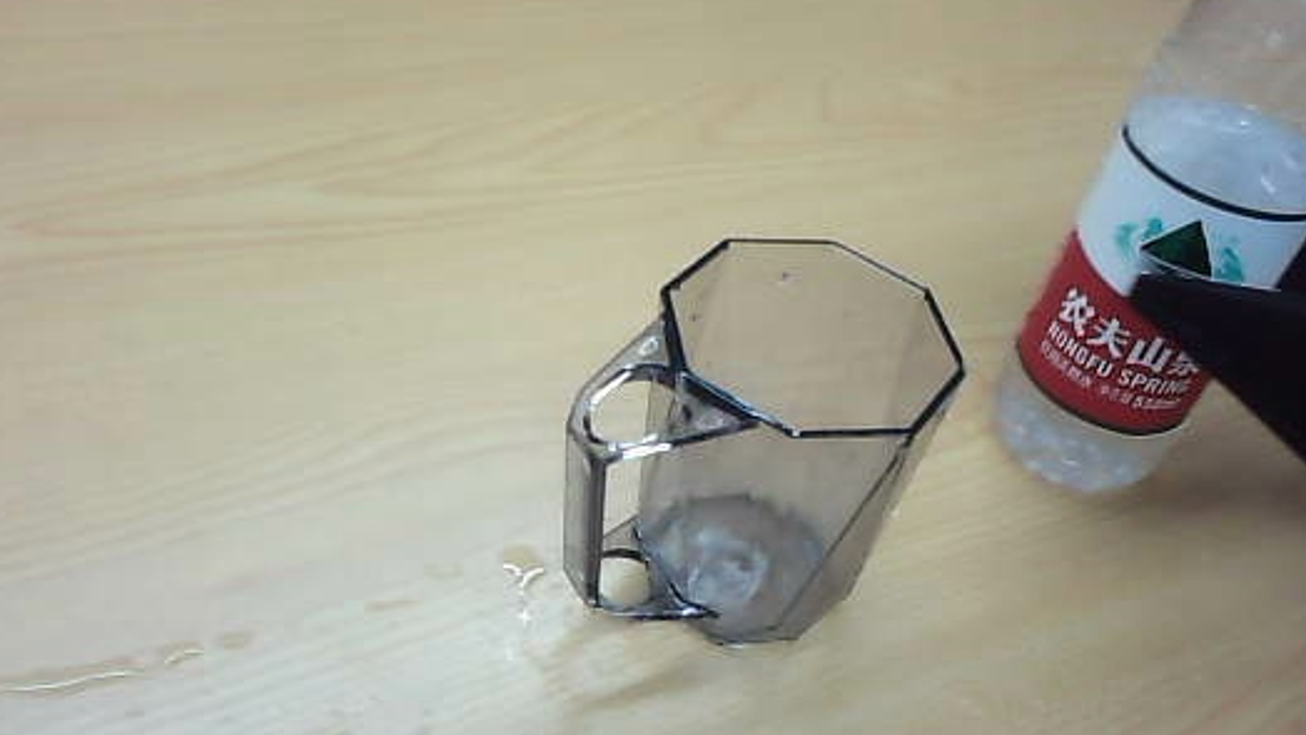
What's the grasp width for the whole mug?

Approx. 8.9 cm.

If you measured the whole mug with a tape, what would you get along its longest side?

Approx. 12.8 cm.

